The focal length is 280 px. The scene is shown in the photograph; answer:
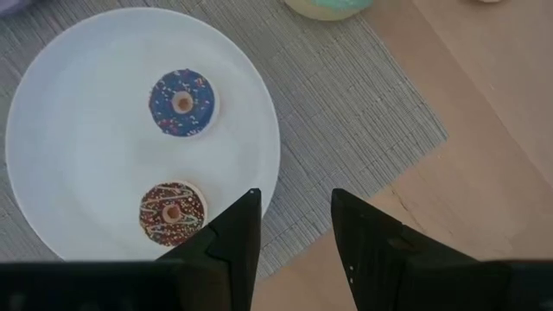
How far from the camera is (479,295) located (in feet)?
0.134

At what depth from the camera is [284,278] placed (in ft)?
0.701

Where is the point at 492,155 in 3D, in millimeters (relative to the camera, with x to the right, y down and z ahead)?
(159, -1, 204)

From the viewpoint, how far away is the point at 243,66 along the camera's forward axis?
19.1cm

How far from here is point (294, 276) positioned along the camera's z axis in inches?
8.39

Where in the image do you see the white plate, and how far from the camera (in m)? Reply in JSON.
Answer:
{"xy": [79, 147], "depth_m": 0.210}

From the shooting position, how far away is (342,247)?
0.096 meters

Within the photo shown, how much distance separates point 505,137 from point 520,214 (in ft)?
0.189

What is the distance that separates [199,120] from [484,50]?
21.1 centimetres

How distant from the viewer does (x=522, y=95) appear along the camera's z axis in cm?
20.2

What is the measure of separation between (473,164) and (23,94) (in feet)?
1.075

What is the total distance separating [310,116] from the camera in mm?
209

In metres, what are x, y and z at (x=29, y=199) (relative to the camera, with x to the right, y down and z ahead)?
(-0.175, 0.031, 0.198)

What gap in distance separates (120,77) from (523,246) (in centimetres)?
32.3

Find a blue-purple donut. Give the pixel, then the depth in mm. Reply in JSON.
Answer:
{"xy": [182, 103], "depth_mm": 192}

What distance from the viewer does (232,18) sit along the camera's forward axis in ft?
0.685
